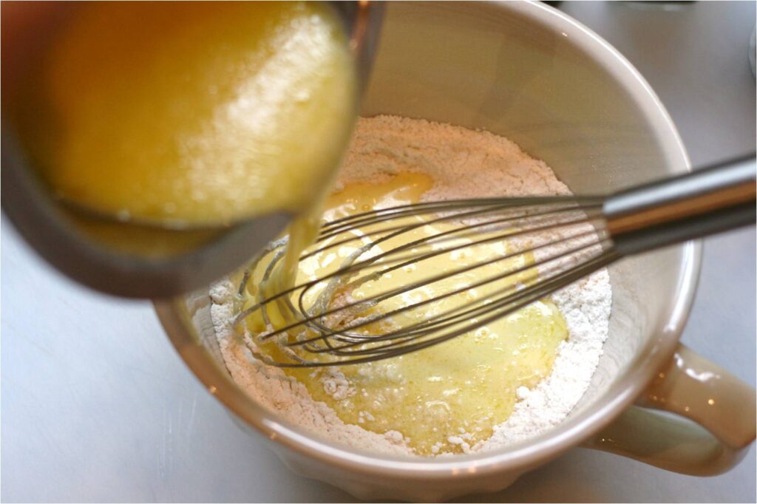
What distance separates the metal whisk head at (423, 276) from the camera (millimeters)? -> Its depth is about 444 mm.
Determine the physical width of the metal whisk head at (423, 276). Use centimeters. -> Around 5 cm across.
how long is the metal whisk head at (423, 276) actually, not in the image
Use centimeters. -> Roughly 15 cm at its longest.
